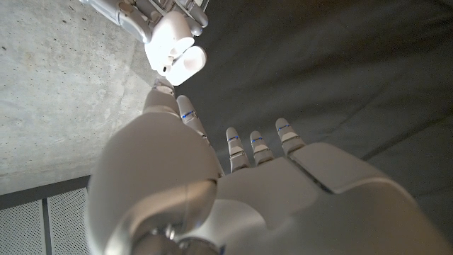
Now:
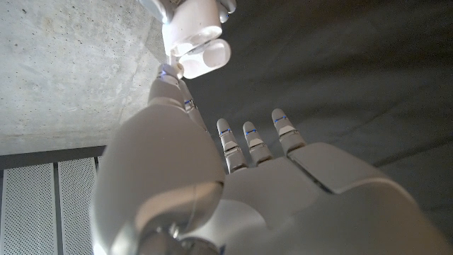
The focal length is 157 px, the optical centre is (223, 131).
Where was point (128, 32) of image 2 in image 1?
[112, 58]
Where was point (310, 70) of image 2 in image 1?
[292, 73]
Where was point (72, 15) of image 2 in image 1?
[54, 47]
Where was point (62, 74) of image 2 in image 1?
[47, 105]
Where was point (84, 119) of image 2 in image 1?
[73, 148]
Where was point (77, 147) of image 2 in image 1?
[67, 179]
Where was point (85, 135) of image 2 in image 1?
[76, 165]
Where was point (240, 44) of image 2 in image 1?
[223, 57]
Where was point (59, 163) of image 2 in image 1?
[49, 198]
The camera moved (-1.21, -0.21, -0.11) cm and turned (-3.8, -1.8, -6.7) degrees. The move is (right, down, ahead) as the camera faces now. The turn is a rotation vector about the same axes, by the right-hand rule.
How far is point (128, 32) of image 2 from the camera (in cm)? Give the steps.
In image 1: (112, 58)
Lens distortion: small, but non-square pixels can throw off triangulation
Depth by eye ≈ 67.3 cm
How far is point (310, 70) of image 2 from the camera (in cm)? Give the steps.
In image 1: (292, 73)
Lens distortion: small, but non-square pixels can throw off triangulation
Depth by eye ≈ 44.4 cm
